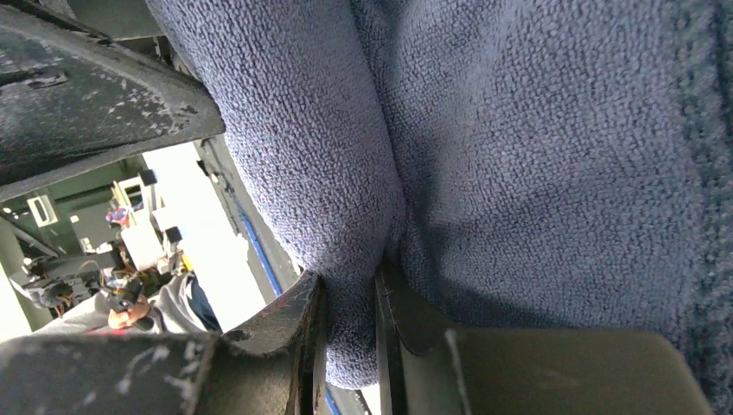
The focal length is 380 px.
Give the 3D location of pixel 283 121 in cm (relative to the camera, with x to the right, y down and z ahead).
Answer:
(-2.1, -2.2, 9.4)

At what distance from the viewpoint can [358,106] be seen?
10.1 cm

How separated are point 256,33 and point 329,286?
0.239 feet

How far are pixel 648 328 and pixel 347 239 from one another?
0.074 metres

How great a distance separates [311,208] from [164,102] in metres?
0.046

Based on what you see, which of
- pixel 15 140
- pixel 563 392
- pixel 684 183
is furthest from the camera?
pixel 15 140

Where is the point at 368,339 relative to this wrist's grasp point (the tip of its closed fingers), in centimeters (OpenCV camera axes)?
(0.5, 2.4, -2.0)

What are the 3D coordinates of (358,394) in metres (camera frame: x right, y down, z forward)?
(-0.006, 0.135, 0.272)

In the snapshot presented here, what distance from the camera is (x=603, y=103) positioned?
0.068 metres

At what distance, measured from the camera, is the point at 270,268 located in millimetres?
326

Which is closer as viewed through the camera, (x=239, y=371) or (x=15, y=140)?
(x=239, y=371)

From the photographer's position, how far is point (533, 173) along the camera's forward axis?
0.081 metres

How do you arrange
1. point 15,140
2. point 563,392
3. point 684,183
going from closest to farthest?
1. point 563,392
2. point 684,183
3. point 15,140

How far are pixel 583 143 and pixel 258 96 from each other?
0.240ft

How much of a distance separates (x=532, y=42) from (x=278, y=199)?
0.072 meters

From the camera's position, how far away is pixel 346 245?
0.110 meters

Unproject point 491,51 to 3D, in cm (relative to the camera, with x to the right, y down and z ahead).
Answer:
(2.7, -3.4, 7.9)

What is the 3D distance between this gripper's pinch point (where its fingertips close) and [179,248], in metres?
0.725

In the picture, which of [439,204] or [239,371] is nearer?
[239,371]

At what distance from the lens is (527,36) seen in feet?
0.236

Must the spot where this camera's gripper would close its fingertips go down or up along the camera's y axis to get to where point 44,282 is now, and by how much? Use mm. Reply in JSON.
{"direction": "down", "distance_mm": 145}

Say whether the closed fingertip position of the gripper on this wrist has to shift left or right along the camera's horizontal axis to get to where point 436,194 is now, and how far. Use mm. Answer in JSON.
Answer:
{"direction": "right", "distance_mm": 24}

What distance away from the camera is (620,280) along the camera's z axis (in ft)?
0.252

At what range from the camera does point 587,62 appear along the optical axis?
0.067 metres

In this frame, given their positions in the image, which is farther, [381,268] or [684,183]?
[381,268]

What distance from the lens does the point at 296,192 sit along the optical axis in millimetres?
103
